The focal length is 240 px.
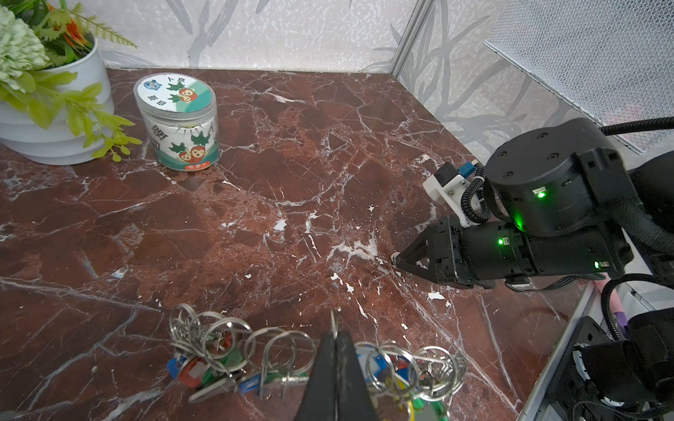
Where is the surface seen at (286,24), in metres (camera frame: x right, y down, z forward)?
(-0.114, -0.396, 0.541)

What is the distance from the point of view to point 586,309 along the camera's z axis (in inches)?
17.03

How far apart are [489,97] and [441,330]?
1.946ft

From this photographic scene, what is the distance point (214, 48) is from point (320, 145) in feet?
0.998

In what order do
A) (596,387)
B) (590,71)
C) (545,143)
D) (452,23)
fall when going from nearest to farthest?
(545,143) → (596,387) → (590,71) → (452,23)

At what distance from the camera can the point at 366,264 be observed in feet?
1.120

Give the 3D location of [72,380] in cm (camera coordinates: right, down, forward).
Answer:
(-21.4, 12.8, 19.3)

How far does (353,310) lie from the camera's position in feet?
0.976

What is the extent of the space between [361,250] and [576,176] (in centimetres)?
24.1

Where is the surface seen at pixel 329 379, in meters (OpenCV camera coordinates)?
(-0.002, 0.046, 0.070)

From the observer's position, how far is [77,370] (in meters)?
0.196

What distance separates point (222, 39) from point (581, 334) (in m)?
0.821

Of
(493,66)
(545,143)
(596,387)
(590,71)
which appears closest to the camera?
(545,143)

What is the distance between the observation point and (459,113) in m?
0.701

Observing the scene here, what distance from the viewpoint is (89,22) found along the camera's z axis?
0.237m

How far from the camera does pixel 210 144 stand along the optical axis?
325 millimetres

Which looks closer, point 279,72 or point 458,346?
point 458,346

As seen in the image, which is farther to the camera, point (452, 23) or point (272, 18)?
point (452, 23)

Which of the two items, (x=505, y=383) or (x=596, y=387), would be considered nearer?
(x=505, y=383)

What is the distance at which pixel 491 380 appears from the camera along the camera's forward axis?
0.303 meters

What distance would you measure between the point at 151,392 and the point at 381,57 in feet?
2.861

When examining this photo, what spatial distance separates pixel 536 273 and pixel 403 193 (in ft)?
0.844

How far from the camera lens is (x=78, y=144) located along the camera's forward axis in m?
0.272
